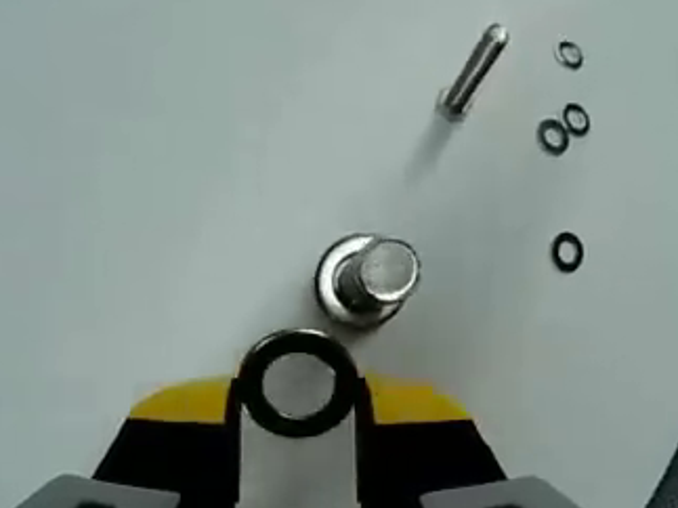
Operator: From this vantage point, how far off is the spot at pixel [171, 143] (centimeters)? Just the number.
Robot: 19.3
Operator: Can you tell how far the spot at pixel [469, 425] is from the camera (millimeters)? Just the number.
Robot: 85
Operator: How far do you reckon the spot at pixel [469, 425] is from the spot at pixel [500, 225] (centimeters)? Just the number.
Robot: 13.4
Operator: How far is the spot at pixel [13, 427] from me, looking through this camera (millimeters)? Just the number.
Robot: 169
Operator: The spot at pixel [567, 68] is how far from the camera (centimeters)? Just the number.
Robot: 21.6
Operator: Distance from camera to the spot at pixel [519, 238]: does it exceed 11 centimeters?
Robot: Yes.
